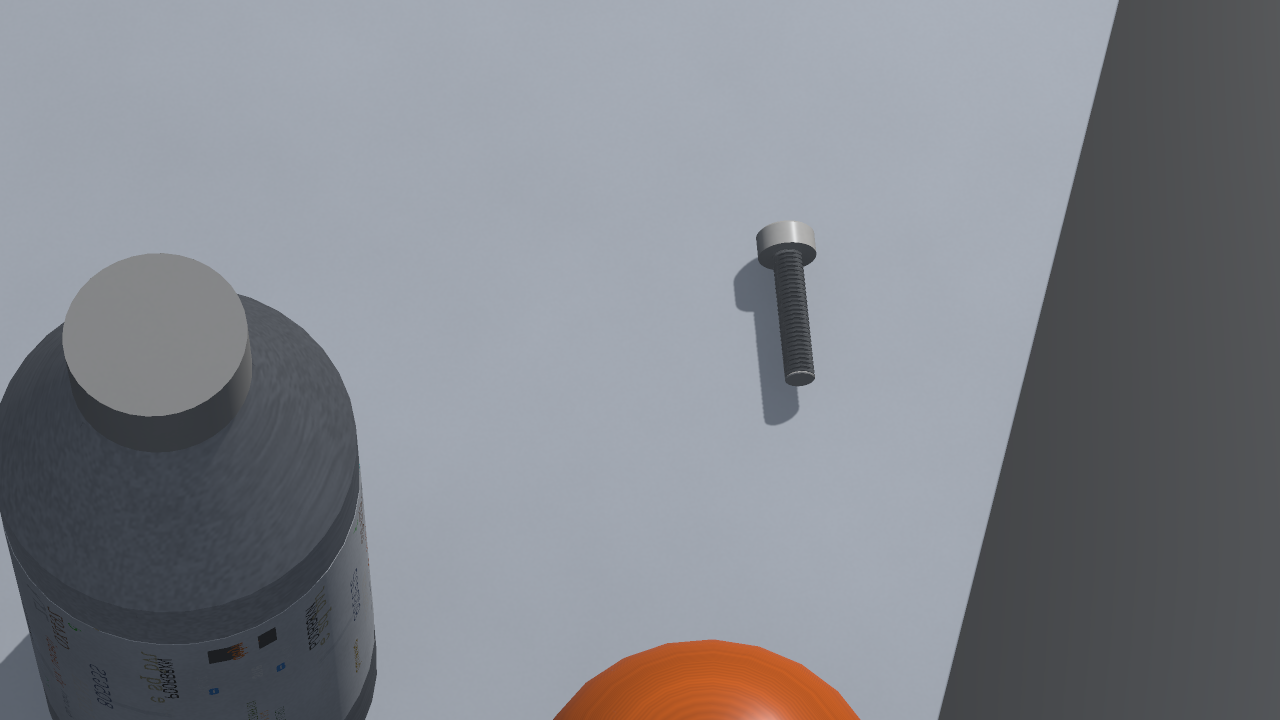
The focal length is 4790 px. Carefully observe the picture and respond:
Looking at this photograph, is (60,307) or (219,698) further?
(60,307)

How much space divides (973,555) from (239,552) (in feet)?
0.560

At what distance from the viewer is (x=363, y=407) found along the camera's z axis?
92.0cm

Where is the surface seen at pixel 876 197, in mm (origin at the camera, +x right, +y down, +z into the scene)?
(47, -32, 943)

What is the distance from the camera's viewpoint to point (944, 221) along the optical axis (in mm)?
940

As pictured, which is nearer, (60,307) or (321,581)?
(321,581)

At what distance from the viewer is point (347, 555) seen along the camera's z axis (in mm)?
825

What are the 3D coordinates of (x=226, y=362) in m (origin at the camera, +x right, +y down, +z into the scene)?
(-0.067, 0.000, 0.775)

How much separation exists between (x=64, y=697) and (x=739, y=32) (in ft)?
0.671

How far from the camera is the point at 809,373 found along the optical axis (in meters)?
0.916

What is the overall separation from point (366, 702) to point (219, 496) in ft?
0.346

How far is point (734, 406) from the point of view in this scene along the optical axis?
921 mm

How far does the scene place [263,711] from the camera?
84.3 centimetres

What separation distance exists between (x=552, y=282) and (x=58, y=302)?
3.78 inches

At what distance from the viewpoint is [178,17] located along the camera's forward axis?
96.0 cm

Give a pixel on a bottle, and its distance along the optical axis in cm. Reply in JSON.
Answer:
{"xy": [187, 507], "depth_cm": 79.0}

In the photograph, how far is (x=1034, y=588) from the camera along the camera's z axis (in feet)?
2.964

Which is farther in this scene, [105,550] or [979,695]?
[979,695]
